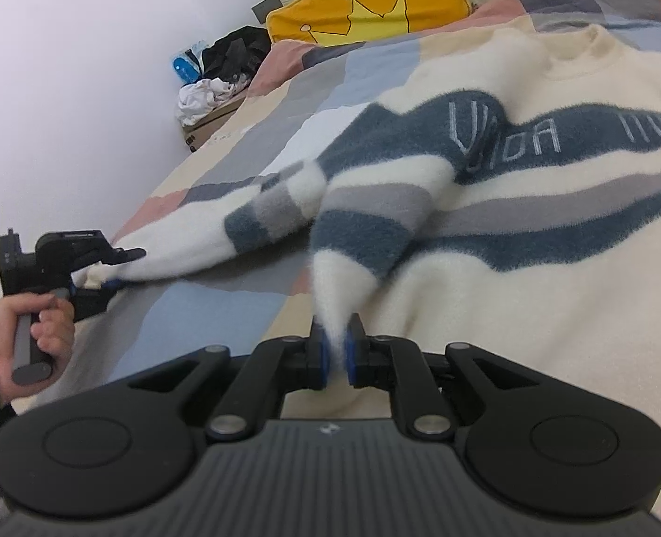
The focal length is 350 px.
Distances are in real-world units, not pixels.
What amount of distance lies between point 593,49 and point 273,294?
1.557 feet

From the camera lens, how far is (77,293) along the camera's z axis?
0.35 metres

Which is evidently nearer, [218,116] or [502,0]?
[502,0]

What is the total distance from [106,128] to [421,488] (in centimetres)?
142.2

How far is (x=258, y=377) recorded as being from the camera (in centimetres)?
7.8

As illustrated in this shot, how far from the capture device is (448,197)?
8.90 inches

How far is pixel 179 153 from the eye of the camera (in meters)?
1.29

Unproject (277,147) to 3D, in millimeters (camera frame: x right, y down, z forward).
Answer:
(-88, -197, 541)

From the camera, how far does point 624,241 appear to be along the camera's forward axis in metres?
0.14

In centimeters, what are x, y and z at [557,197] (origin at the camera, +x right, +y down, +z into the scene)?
(14.5, -4.3, 18.5)

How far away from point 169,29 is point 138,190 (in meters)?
0.75

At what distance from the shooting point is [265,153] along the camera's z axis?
0.55 meters

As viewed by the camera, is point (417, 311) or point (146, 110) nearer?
point (417, 311)

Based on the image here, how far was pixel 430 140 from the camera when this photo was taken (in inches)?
9.18

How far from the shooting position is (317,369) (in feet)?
0.32

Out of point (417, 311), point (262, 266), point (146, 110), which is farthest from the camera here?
point (146, 110)

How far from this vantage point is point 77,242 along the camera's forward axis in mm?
326

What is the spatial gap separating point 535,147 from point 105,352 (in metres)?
0.47

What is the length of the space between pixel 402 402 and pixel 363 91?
609 mm

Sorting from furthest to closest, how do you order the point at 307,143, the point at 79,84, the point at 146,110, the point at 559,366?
the point at 146,110 > the point at 79,84 > the point at 307,143 > the point at 559,366

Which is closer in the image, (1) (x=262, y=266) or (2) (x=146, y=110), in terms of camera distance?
(1) (x=262, y=266)

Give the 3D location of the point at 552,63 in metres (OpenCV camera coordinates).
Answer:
(0.274, -0.245, 0.305)

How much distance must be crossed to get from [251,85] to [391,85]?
0.54 meters
